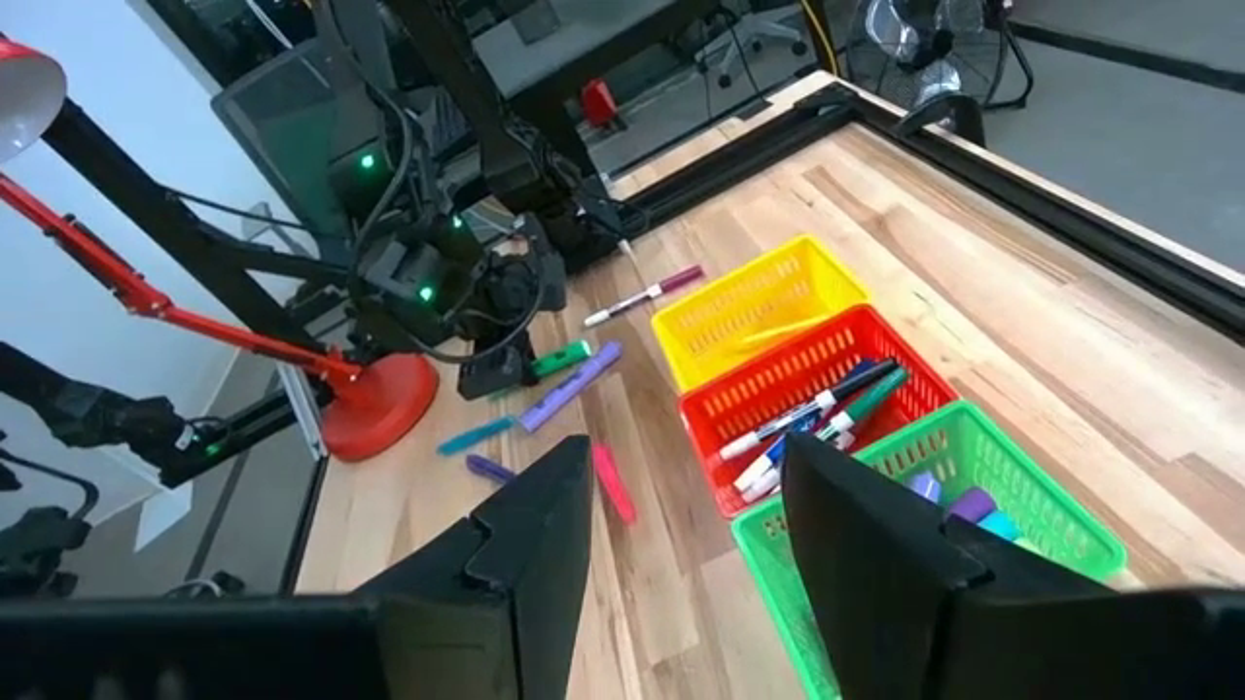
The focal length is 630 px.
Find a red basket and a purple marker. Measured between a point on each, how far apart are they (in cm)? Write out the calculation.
Red basket: pixel (802, 366), depth: about 45.5 cm
Purple marker: pixel (537, 415), depth: about 59.1 cm
Offset across the image: about 21.7 cm
Depth offset = 59.1 - 45.5 = 13.6 cm
Straight-line distance = sqrt(offset across the image^2 + depth offset^2) = sqrt(21.7^2 + 13.6^2) = 25.6 cm
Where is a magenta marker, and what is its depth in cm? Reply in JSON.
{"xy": [675, 279], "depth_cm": 66.3}
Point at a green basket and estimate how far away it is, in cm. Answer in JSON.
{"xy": [954, 444], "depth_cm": 35.7}
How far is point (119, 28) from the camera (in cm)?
285.6
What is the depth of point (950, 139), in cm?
61.3
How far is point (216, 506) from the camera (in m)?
2.472
